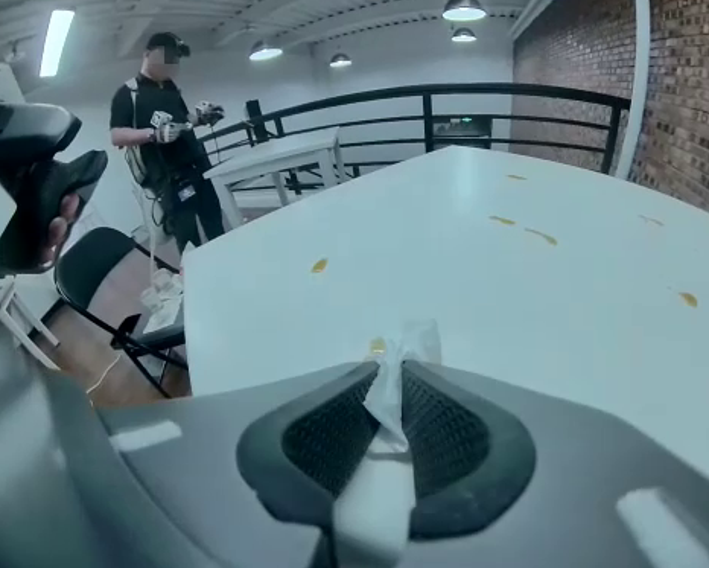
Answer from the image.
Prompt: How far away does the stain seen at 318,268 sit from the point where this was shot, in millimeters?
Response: About 202 mm

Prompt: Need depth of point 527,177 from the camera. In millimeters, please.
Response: About 258 mm

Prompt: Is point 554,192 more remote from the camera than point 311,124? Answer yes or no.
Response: No

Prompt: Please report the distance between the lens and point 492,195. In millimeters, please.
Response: About 235 mm

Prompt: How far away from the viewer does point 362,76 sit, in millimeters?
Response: About 3964 mm

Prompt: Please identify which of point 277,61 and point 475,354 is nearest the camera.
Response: Point 475,354

